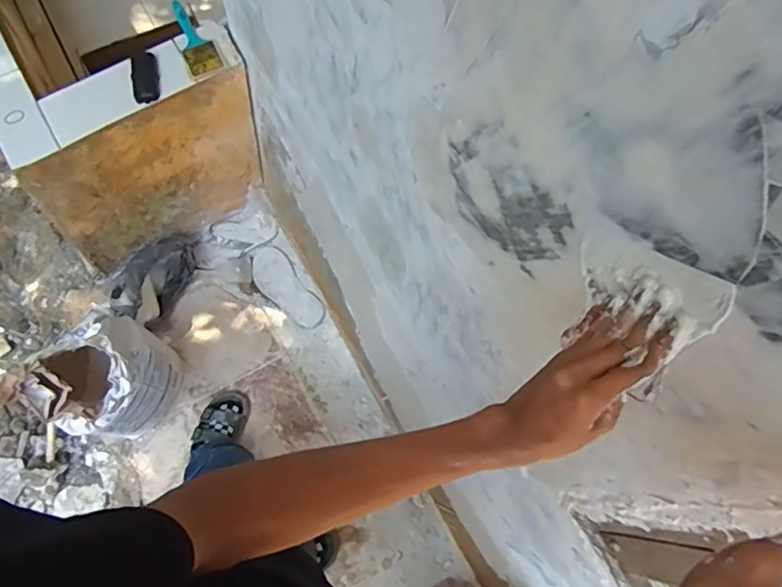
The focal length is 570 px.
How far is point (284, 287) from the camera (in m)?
1.635
